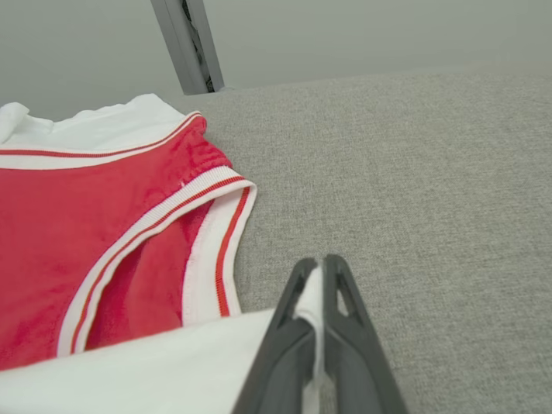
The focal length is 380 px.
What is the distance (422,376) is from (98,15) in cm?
56.5

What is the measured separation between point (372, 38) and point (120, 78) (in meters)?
0.366

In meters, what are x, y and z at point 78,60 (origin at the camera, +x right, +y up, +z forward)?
(-0.273, 0.203, 0.551)

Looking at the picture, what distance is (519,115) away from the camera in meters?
0.238

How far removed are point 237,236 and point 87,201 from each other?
0.080 m

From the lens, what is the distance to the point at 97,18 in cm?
51.3

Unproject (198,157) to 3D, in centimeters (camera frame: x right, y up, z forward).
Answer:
(-4.1, 2.6, 20.9)

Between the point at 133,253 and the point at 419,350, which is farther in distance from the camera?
the point at 133,253

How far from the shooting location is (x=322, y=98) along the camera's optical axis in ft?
0.946

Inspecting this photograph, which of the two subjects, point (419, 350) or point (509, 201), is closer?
point (419, 350)

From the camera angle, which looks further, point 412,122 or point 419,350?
point 412,122

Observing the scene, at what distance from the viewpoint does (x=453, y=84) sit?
28.5 cm

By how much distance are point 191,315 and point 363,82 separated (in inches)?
9.19

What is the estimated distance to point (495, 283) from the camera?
148mm

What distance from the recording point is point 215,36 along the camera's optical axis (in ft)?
1.746

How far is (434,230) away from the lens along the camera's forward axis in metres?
0.171

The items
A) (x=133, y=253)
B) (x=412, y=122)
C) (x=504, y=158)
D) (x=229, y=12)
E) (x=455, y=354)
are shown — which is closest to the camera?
(x=455, y=354)

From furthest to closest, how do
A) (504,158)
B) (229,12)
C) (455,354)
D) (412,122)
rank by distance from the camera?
(229,12)
(412,122)
(504,158)
(455,354)

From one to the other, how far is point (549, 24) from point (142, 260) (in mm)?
624

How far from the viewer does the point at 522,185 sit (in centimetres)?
18.6

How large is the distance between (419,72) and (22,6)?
0.501 m

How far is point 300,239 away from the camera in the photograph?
177 mm

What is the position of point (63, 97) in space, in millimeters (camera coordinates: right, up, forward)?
(-312, 162, 588)
